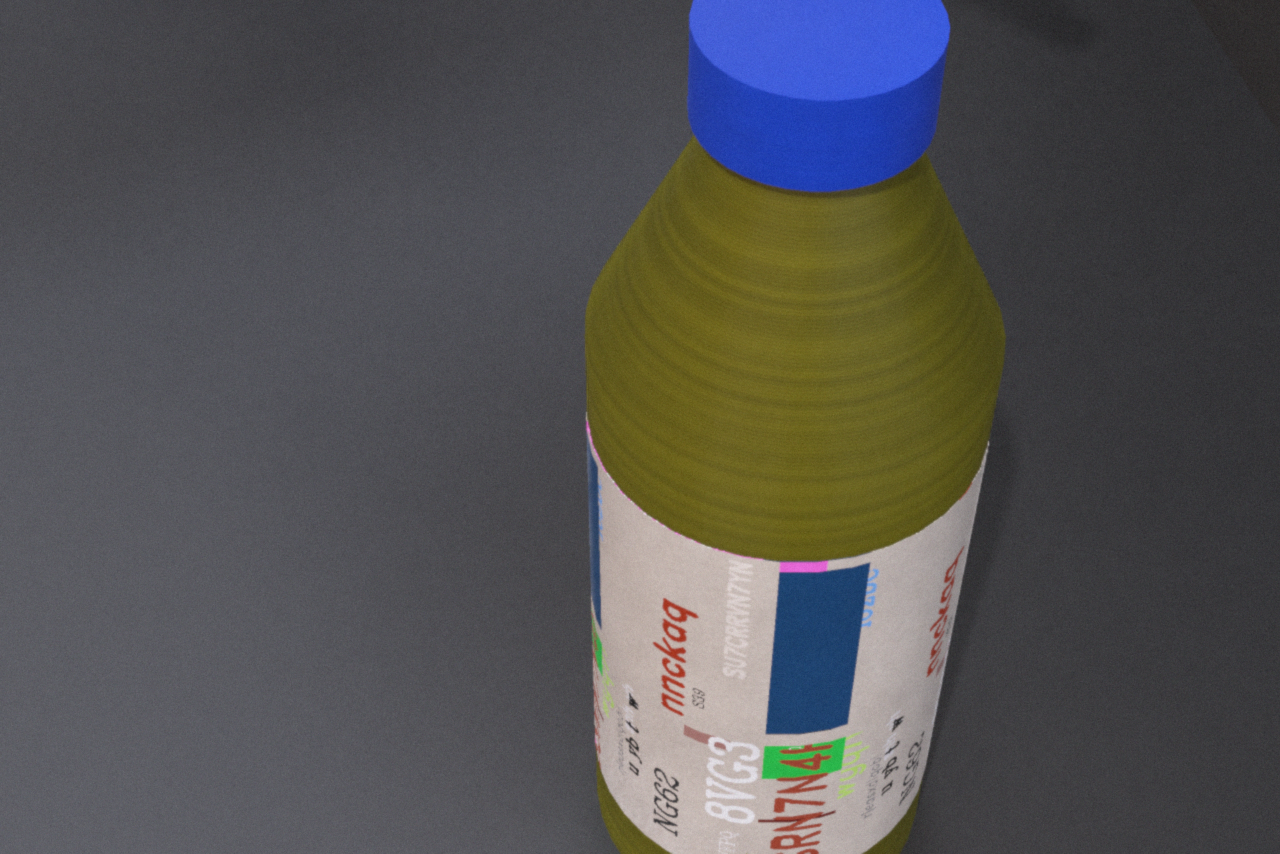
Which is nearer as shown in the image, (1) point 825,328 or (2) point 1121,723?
(1) point 825,328

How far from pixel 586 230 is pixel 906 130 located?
0.732 feet

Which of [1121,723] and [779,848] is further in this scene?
[1121,723]

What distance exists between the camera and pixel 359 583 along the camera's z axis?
1.214 ft

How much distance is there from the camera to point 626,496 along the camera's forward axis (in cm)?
25.9

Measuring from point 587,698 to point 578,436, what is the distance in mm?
65

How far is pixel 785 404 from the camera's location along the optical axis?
0.24 metres

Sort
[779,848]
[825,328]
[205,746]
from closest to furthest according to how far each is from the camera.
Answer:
[825,328] < [779,848] < [205,746]

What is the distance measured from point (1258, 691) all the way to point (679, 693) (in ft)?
0.43

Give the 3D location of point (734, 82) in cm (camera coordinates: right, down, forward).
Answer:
(1.1, -3.9, 21.6)

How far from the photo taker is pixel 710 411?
9.42 inches

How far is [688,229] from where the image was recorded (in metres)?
0.24

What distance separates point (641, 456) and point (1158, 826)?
139 millimetres

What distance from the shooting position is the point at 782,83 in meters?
0.21

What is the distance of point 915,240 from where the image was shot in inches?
9.21

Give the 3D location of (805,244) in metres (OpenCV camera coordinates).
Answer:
(0.020, -0.022, 0.229)

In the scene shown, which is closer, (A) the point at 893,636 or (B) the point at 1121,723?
(A) the point at 893,636

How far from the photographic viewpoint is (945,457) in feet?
0.81

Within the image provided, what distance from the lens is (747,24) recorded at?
0.22 m

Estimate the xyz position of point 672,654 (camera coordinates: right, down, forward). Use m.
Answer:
(0.005, 0.032, 0.274)

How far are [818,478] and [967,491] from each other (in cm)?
3.0

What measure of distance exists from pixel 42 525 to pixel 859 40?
0.22m

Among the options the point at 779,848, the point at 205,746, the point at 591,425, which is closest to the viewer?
the point at 591,425
